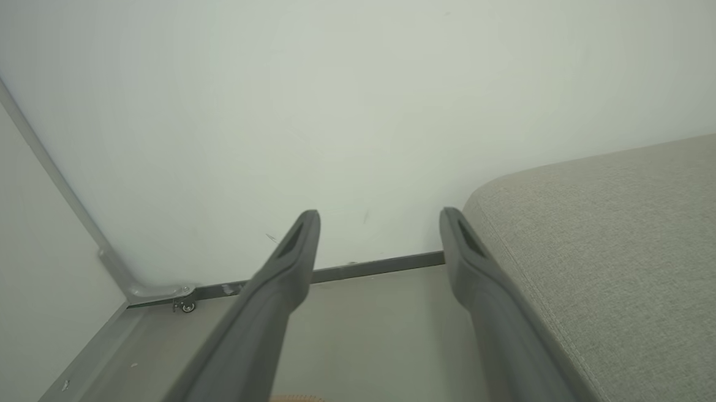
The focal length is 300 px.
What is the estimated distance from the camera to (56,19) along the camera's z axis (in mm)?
655

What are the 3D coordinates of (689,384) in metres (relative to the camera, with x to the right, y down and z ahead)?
(0.230, 0.127, 0.181)

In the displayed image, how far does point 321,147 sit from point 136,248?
65.7 cm

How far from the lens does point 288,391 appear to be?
623 millimetres

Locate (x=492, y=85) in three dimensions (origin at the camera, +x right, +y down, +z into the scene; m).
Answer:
(0.281, -0.239, 0.643)

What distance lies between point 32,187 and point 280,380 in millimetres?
778

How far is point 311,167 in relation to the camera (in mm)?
757

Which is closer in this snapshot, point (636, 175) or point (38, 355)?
point (636, 175)

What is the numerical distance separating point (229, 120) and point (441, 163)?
0.499 metres

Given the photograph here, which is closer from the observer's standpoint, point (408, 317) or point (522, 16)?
point (522, 16)

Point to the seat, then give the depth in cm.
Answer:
(634, 245), 28.4 cm

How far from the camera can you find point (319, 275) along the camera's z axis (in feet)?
2.972

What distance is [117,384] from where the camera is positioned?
28.46 inches

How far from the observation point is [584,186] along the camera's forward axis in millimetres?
392

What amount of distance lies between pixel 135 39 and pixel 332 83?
42.2 centimetres

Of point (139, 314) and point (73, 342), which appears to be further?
point (139, 314)

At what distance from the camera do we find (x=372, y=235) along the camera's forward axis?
2.748ft

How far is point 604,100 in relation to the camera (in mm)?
637
